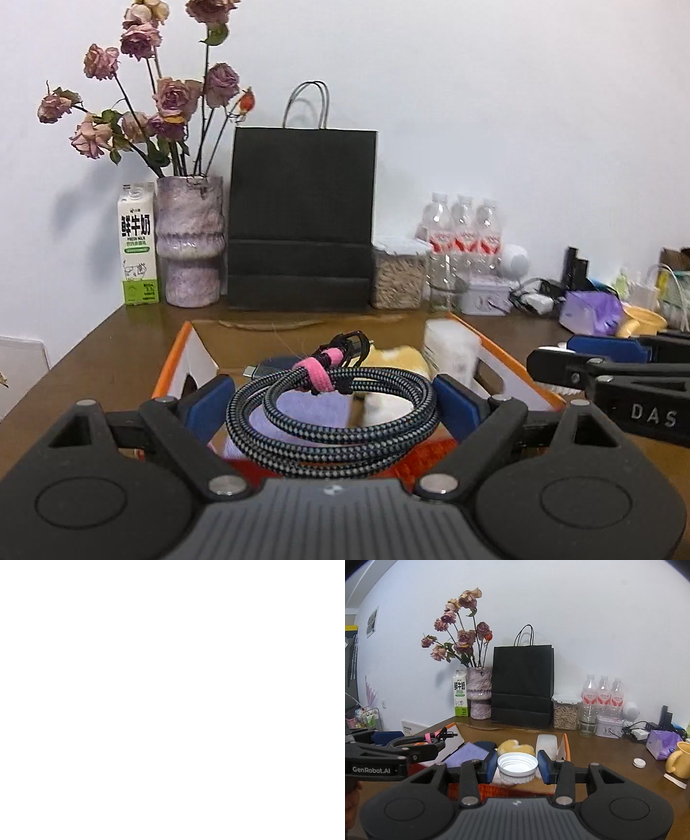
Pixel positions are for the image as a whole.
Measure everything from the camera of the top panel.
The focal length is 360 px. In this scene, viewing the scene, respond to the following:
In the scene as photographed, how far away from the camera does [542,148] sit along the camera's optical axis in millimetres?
761

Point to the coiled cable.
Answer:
(337, 414)

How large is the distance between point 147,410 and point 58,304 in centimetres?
91.7

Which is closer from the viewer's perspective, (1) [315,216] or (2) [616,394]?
(2) [616,394]

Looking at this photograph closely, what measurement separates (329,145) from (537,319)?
21.37 inches

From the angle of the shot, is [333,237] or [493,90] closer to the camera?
[333,237]

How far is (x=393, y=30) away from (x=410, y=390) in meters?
0.784

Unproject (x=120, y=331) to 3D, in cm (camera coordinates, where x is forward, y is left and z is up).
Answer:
(50.9, 37.0, -8.3)

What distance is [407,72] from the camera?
2.236ft

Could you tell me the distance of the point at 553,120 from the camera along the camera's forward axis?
2.445 ft

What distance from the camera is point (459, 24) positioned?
2.161 ft

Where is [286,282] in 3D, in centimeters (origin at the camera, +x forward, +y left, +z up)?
(64.7, 10.7, -0.5)

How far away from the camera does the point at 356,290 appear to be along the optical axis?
0.664 metres

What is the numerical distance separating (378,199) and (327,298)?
0.246m

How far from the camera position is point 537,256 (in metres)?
0.834

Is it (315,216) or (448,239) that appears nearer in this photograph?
(315,216)

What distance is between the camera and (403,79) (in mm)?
685

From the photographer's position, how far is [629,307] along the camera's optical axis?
0.519 metres
